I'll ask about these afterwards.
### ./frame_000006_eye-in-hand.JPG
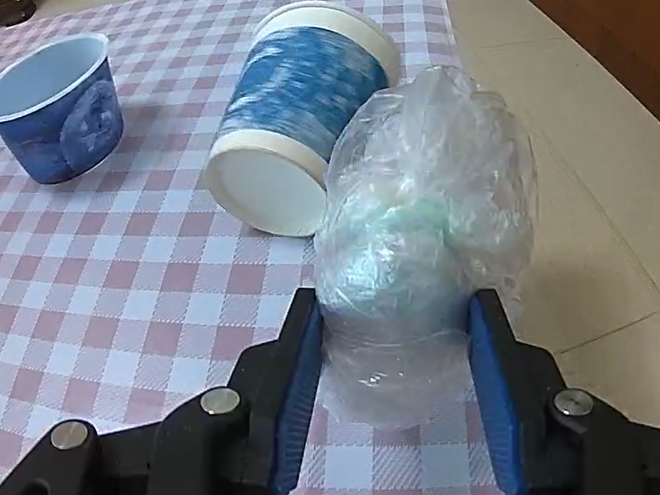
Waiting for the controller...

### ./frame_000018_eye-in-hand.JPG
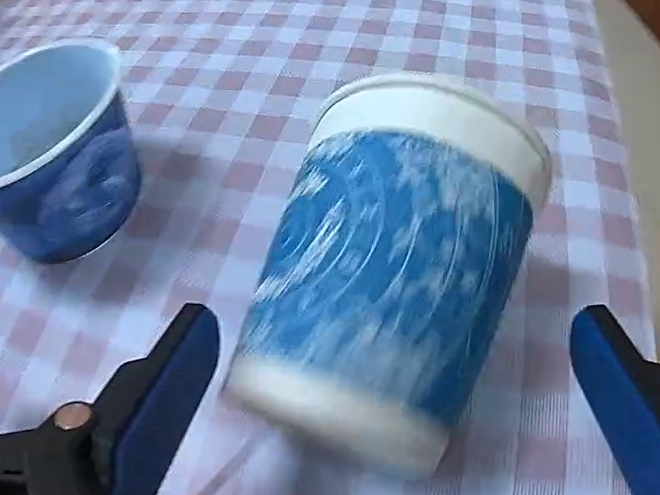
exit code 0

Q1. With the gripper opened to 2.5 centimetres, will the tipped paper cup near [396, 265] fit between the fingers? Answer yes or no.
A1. No

